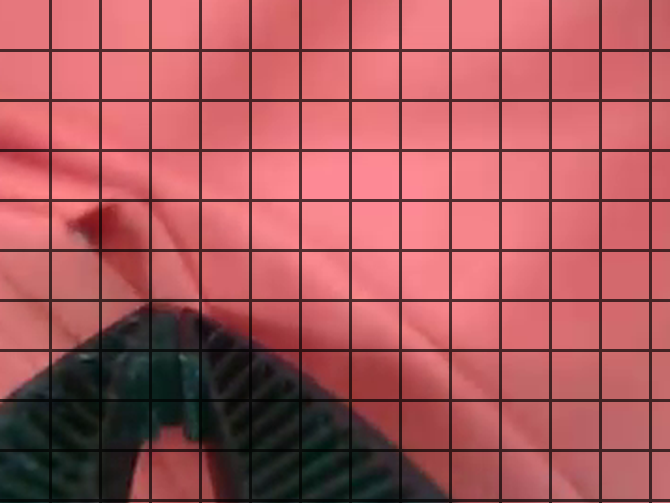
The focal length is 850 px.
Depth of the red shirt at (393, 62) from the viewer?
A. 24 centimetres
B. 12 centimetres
B.
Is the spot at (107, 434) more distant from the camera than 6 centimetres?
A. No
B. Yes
B.
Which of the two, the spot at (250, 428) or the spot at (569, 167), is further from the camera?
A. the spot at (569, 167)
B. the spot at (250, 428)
A.
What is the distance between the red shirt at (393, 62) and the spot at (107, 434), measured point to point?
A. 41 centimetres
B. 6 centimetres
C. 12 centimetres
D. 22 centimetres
B.
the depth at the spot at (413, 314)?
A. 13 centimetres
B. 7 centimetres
A.
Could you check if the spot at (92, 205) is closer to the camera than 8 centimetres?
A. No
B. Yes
A.
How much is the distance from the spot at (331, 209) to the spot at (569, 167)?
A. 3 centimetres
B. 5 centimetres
A.
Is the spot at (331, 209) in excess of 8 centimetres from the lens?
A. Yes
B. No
A.
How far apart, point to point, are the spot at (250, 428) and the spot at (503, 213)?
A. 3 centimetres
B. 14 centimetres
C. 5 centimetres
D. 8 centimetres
C.
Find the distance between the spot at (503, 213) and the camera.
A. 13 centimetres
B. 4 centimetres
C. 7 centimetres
A.
